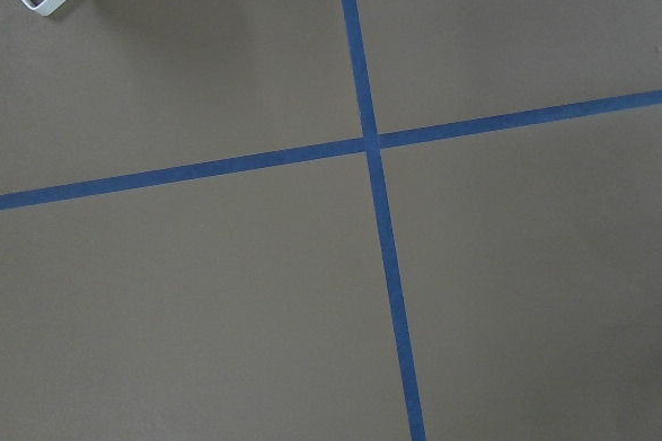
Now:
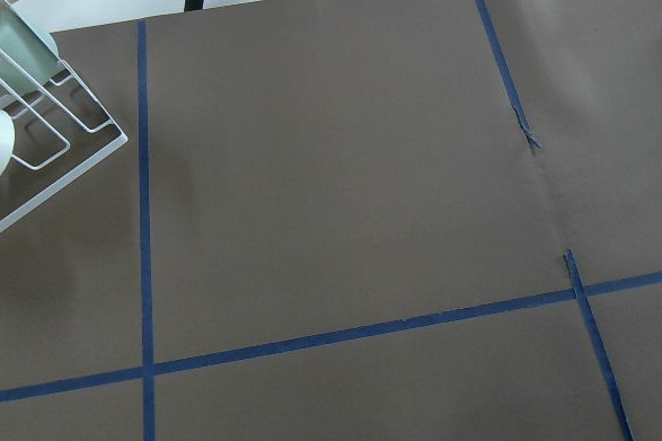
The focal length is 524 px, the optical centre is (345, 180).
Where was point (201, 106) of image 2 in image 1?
out of view
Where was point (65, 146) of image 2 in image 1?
out of view
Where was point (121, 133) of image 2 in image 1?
out of view
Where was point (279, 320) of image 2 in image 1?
[537, 82]
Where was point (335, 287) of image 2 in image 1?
[611, 38]
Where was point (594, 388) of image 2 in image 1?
out of view
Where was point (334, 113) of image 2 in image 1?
out of view
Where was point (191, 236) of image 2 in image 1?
out of view
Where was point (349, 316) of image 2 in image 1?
[628, 78]
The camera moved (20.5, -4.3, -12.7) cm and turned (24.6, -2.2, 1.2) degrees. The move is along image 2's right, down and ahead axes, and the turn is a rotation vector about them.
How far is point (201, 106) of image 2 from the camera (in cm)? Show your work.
In image 1: out of view, so can't triangulate
Depth by eye ≈ 56.8 cm
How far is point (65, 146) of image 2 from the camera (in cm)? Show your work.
In image 1: out of view, so can't triangulate
Depth by eye ≈ 54.6 cm
